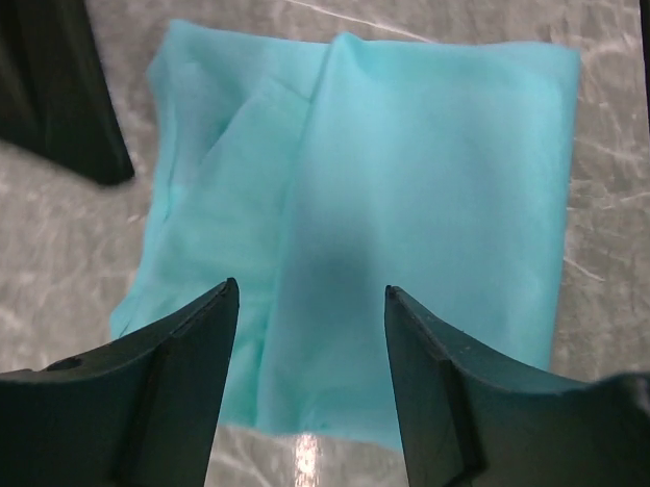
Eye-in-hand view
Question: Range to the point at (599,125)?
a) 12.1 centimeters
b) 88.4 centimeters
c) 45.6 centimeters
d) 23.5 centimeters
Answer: d

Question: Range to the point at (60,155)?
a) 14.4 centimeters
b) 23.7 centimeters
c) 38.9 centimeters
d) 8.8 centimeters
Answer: a

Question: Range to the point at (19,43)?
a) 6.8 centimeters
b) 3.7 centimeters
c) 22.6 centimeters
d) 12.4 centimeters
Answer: d

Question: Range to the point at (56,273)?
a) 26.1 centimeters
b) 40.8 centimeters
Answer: a

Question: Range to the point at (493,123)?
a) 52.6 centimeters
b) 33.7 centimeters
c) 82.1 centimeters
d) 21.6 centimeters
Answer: d

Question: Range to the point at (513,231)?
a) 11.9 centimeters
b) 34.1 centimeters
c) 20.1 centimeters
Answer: c

